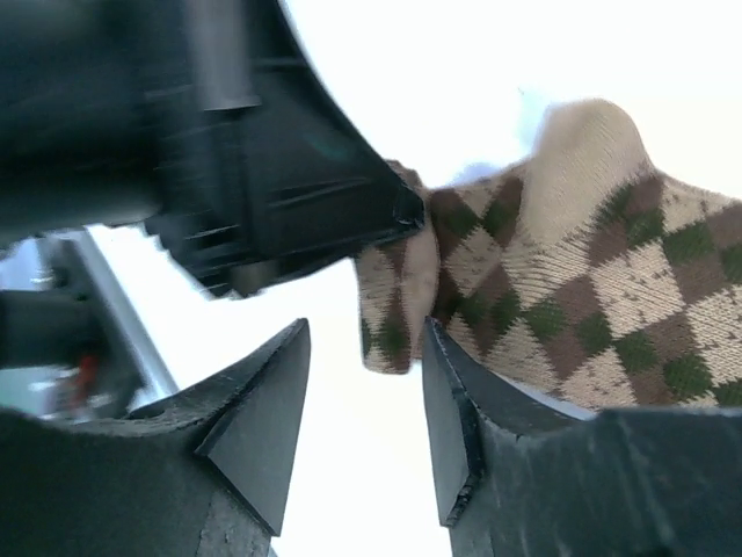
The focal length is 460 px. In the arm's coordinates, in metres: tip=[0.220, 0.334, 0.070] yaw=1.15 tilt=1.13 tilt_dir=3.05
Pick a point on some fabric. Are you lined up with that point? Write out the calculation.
Fabric: at (586, 267)
Where the gripper would land if lowered straight down: (410, 334)
Error right in the picture ≈ 0.062 m
Error up in the picture ≈ 0.021 m
Picture right, in the arm's axes = (cos(yaw), sin(yaw)) = (cos(1.15), sin(1.15)) = (0.408, 0.913)
Picture up, in the arm's axes = (-sin(yaw), cos(yaw)) = (-0.913, 0.408)
Move = error right × picture right + error up × picture up = 0.062 × (0.408, 0.913) + 0.021 × (-0.913, 0.408) = (0.006, 0.065) m
New position = tip + move = (0.220, 0.334) + (0.006, 0.065) = (0.226, 0.399) m
Length of the move = √(0.006² + 0.065²) = 0.065 m
Lined up (within 0.02 m)? 0.065 ≥ 0.02, so no
